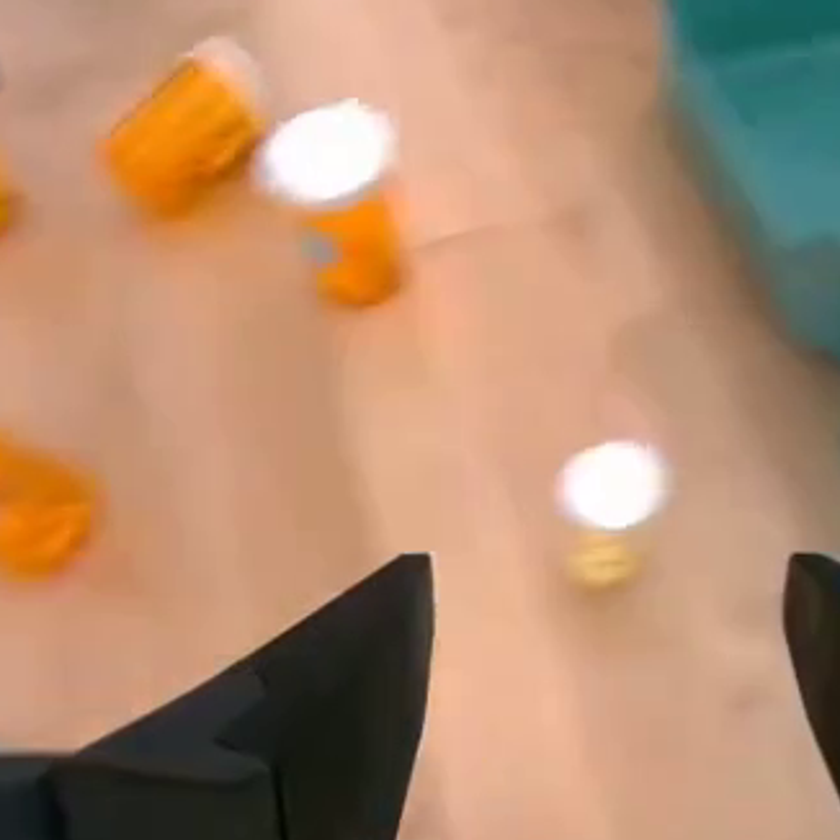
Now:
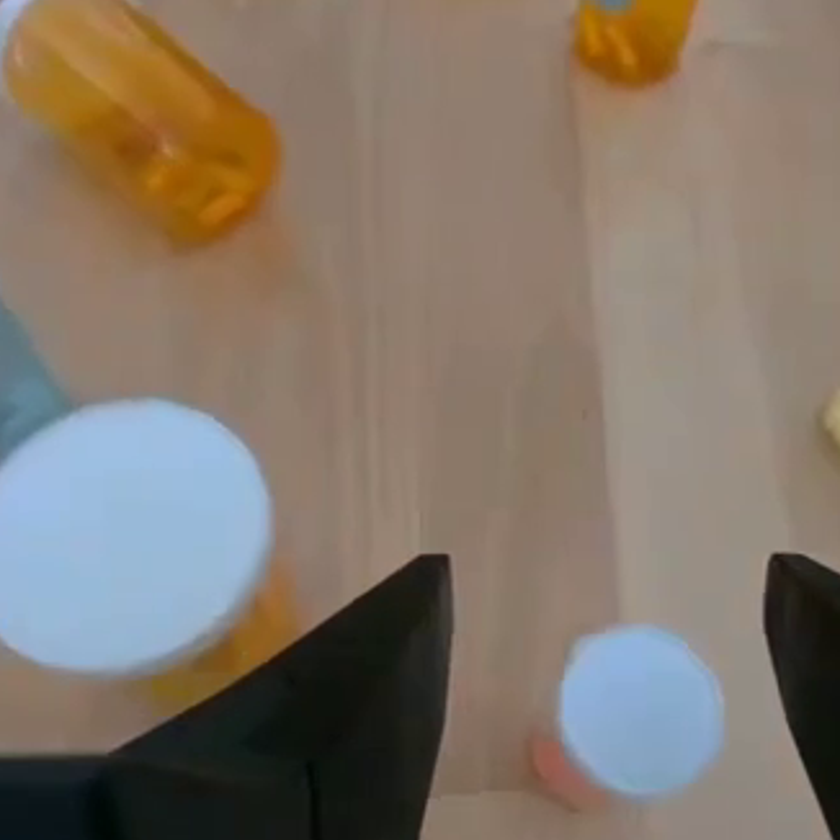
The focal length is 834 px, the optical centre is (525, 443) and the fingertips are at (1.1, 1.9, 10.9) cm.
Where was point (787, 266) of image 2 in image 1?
[523, 433]
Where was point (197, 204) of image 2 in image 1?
[43, 540]
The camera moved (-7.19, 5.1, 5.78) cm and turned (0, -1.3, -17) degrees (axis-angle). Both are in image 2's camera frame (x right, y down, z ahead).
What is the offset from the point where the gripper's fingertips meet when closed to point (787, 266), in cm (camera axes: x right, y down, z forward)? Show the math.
Same point in image 1: (523, 433)
Lens distortion: small
Without the rotation = (523, 433) rotated by (0, 1.3, 17) degrees = (545, 436)
Shift in x = 545 - 787 = -242 px
Pixels from centre = 545 - 525 = 20 px
Depth = (focal length * move right - pixels from centre * move ahead) / shift = (834 * (-7.19) - 20 * 5.78) / (-242) = (-5996.46 - 115.6) / (-242) = -6112.06 / (-242) = 25.3 cm
Right of the camera = (x - centre x) * depth / focal length = (787 - 525) * 25.3 / 834 = 7.9 cm
Down from the camera = (y - centre y) * depth / focal length = (266 - 443) * 25.3 / 834 = -5.4 cm
From the fingertips = (right, down, depth) - fingertips = (7.9, -5.4, 25.3) - (1.1, 1.9, 10.9) = (6.8, -7.3, 14.4) cm
Between the fingers? no
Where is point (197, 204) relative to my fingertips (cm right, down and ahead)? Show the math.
Same point in image 1: (43, 540)
Lens distortion: small
Without the rotation = (43, 540) rotated by (0, 1.3, 17) degrees = (61, 398)
Shift in y = 398 - 204 = 194 px
Pixels from centre = 398 - 443 = -45 px
Depth = (focal length * move down - pixels from centre * move ahead) / shift = (834 * 5.1 - (-45) * 5.78) / 194 = (4253.4 - (-260.1)) / 194 = 4513.5 / 194 = 23.3 cm
Right of the camera = (x - centre x) * depth / focal length = (197 - 525) * 23.3 / 834 = -9.2 cm
Down from the camera = (y - centre y) * depth / focal length = (204 - 443) * 23.3 / 834 = -6.7 cm
From the fingertips = (right, down, depth) - fingertips = (-9.2, -6.7, 23.3) - (1.1, 1.9, 10.9) = (-10.3, -8.6, 12.4) cm
Between the fingers? no
